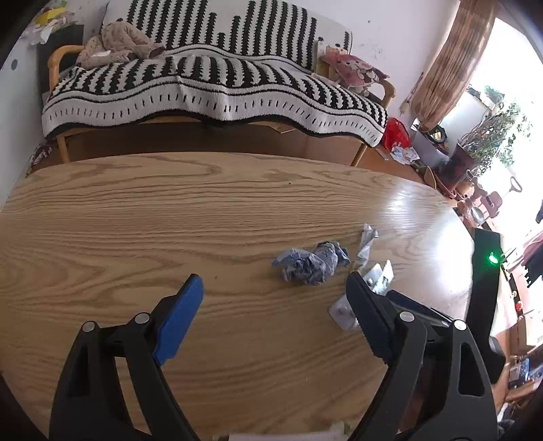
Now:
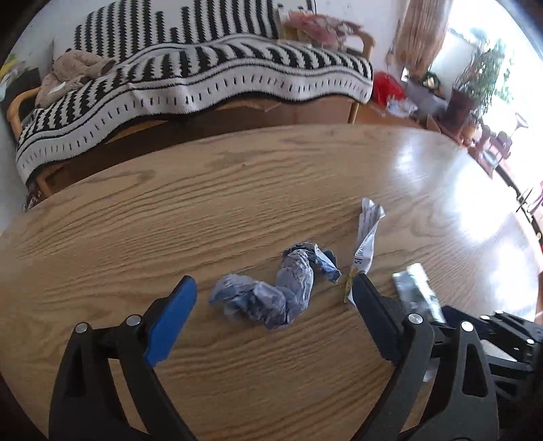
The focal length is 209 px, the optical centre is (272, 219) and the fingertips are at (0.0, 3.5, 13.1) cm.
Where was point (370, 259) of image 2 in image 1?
[366, 260]
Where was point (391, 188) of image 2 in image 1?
[383, 221]
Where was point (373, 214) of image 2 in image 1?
[371, 234]
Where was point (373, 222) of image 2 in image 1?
[370, 239]
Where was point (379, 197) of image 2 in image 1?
[373, 225]
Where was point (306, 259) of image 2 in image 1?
[333, 249]
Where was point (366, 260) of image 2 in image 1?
[364, 259]
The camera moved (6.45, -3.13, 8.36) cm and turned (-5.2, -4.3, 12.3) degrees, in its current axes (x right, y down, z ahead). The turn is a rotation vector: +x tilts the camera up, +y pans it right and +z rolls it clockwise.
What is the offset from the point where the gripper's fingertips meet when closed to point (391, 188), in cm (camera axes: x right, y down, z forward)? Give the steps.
In image 1: (383, 221)
Lens distortion: large, but it has little effect on this depth
With the camera's turn undone = (383, 221) rotated by (5.2, 4.3, -12.3) degrees = (401, 175)
Shift in y = 175 − 188 = -13 px
Pixels from centre = 175 − 219 = -44 px
Depth = (focal length × move down − pixels from centre × move ahead) / shift = (209 × (-3.13) − (-44) × 8.36) / (-13) = (-654.17 − (-367.84)) / (-13) = -286.33 / (-13) = 22.0 cm
Right of the camera ≈ 14.4 cm
Down from the camera ≈ -3.8 cm
From the fingertips = (right, down, depth) − fingertips = (14.4, -3.8, 22.0) − (0.0, 3.5, 13.1) = (14.4, -7.3, 8.9) cm
Would the fingertips close on that exact spot? no
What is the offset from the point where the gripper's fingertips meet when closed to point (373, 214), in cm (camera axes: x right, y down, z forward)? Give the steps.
In image 1: (371, 234)
Lens distortion: too large to triangulate
Estimated depth ≈ 17.9 cm
Right of the camera ≈ 9.5 cm
Down from the camera ≈ -0.5 cm
From the fingertips = (right, down, depth) − fingertips = (9.5, -0.5, 17.9) − (0.0, 3.5, 13.1) = (9.5, -4.0, 4.8) cm
Would the fingertips close on that exact spot? no
